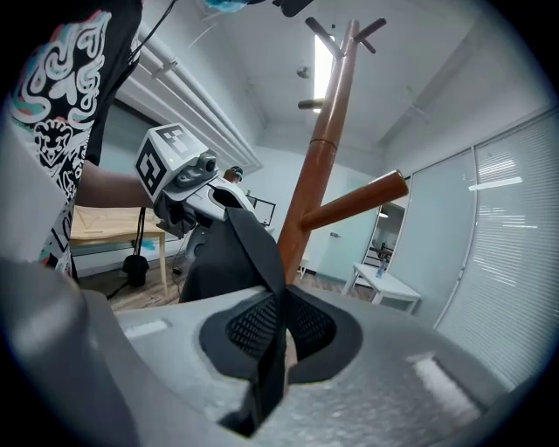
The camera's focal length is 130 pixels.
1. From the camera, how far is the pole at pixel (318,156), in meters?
Measured from the camera, the pole at pixel (318,156) is 0.132 m away.
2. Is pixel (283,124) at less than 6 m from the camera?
Yes
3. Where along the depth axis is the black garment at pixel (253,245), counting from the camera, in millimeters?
The camera sees the black garment at pixel (253,245) at a depth of 113 mm.
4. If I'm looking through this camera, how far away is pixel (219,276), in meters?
Pixel (219,276) sits 0.109 m from the camera.
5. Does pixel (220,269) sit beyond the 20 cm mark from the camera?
No
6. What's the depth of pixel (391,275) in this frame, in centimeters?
From the lens, pixel (391,275) is about 146.9 cm away.
